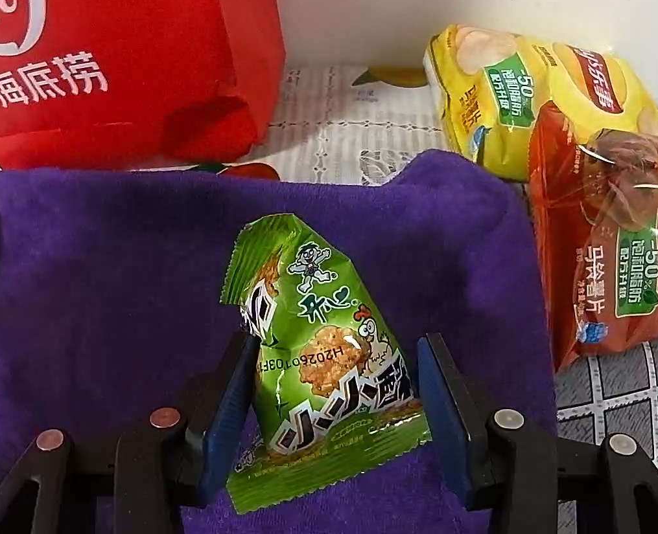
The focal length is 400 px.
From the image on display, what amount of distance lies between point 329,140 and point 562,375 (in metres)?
0.19

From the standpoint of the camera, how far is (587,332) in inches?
5.75

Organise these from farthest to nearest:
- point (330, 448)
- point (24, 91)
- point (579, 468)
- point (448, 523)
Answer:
1. point (24, 91)
2. point (448, 523)
3. point (330, 448)
4. point (579, 468)

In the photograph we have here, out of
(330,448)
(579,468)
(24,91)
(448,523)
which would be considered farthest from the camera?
(24,91)

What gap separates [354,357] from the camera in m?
0.10

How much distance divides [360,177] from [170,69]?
4.72 inches

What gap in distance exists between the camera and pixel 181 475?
0.07 m

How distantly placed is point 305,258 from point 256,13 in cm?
15.5

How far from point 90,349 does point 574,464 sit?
204 millimetres

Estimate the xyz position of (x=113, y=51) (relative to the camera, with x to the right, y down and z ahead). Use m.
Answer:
(-0.097, -0.094, 0.140)

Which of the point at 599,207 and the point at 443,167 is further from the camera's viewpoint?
the point at 443,167

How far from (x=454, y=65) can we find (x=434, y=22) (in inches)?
2.62

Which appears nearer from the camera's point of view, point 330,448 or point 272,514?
point 330,448

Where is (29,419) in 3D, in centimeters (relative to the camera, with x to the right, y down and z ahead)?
(-15.9, 8.4, 15.7)

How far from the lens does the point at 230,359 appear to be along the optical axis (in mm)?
100

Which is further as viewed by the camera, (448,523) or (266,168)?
(266,168)

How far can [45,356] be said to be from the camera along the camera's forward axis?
0.17m

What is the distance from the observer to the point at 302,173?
228 mm

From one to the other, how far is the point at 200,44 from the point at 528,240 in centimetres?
16.3

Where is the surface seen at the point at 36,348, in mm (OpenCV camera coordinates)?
(-163, 48, 176)

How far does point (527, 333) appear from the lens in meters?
0.14

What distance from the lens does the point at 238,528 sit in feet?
0.46

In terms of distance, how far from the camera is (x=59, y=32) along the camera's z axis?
125 mm
